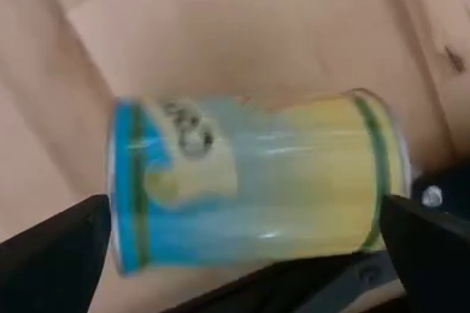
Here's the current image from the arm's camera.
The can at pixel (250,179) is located 0.4 in from the end effector's fingertips.
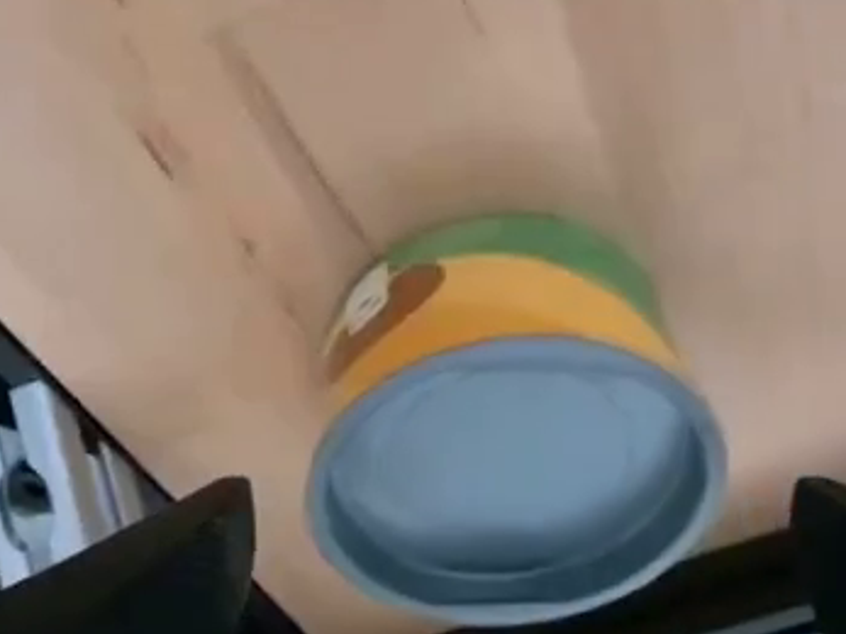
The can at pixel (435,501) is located 1.2 in from the end effector's fingertips.
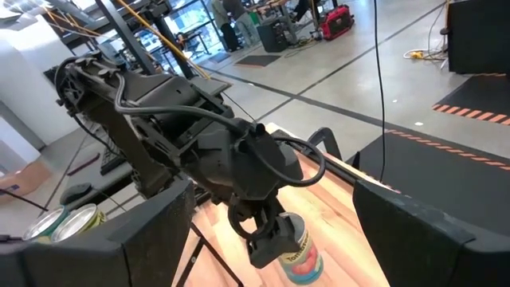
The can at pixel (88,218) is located 14.6 in from the end effector's fingertips.
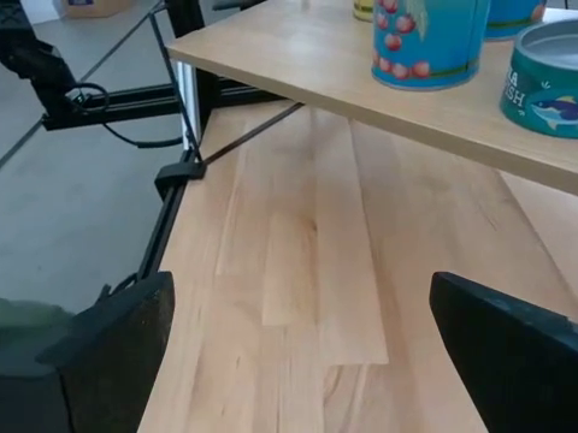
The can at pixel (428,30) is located 7.2 in from the end effector's fingertips.
